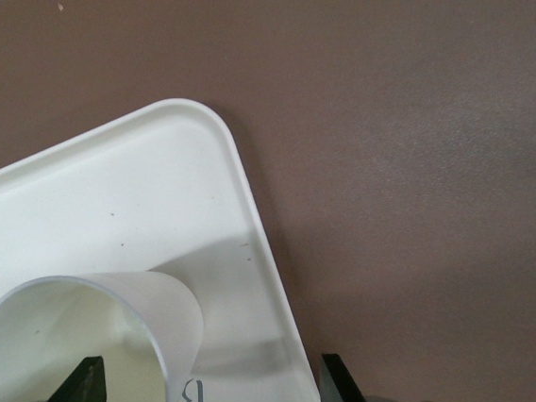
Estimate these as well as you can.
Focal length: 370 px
Prompt: When listing objects in order starting from the image's right edge, does the cup near [144, 349] come before or after the gripper? Format: JSON
Response: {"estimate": "after"}

Prompt: Suppose the arm on whichever side of the frame is closer handles the cup near [144, 349]. Is that the left-side arm? Format: JSON
Response: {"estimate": "yes"}

